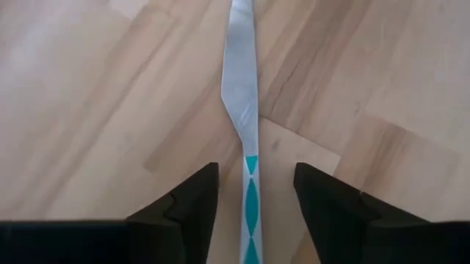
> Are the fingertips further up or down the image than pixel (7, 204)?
Up.
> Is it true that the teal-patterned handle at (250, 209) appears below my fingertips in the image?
Yes.
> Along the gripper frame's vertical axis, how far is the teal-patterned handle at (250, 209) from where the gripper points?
Down: 0.8 centimetres.
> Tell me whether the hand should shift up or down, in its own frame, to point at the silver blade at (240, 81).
Up.
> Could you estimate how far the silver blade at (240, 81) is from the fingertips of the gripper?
Approx. 4.5 centimetres.
